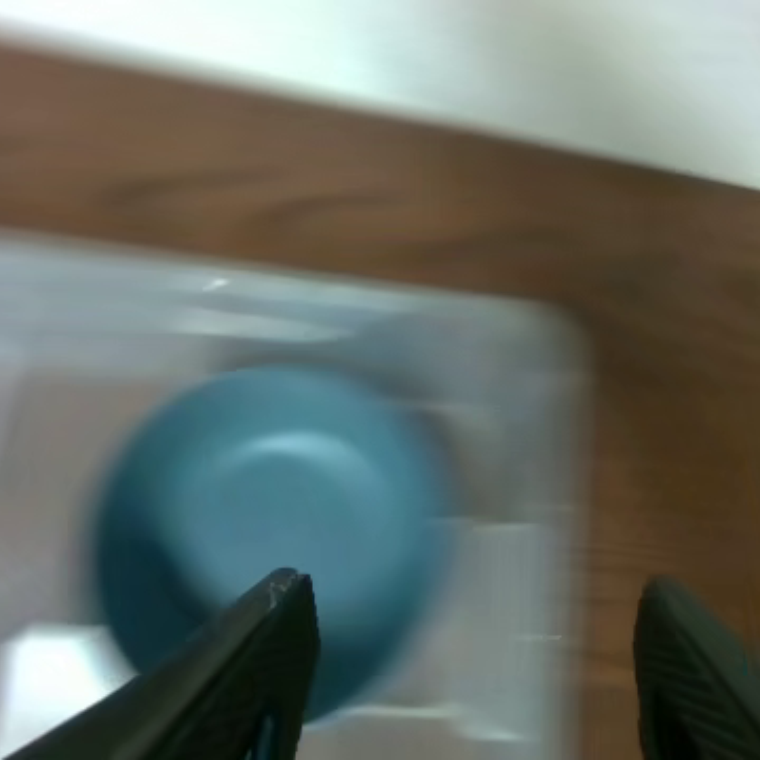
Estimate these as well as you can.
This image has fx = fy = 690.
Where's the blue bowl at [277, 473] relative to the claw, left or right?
The answer is left.
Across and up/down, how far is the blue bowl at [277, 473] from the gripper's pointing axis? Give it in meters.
Go 0.104 meters left and 0.131 meters down.
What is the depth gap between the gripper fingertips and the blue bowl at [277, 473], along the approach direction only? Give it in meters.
Estimated 0.243 meters.
